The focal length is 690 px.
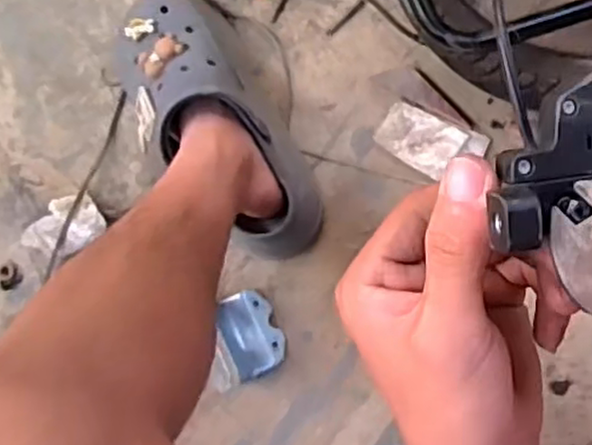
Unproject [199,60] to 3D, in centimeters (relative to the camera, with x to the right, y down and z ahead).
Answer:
(-7.8, -14.5, 65.1)

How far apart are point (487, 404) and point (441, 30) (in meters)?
0.387

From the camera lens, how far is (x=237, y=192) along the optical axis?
0.609 meters

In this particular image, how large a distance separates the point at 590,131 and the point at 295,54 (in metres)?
0.507

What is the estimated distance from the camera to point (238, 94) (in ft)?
2.120

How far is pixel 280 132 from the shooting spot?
66.7 cm

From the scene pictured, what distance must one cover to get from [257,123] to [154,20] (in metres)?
0.133

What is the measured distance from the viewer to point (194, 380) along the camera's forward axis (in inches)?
17.20

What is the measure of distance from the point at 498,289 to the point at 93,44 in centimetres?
59.8

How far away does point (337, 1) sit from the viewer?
2.215ft

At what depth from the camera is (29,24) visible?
0.770 meters

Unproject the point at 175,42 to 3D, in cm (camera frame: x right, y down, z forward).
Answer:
(-10.0, -16.2, 65.9)

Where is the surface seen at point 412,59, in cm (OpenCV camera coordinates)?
(11.3, -15.5, 64.6)

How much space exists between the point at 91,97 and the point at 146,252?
1.078ft

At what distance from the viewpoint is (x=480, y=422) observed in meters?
0.224

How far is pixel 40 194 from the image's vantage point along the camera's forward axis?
2.442 ft

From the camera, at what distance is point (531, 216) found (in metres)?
0.185
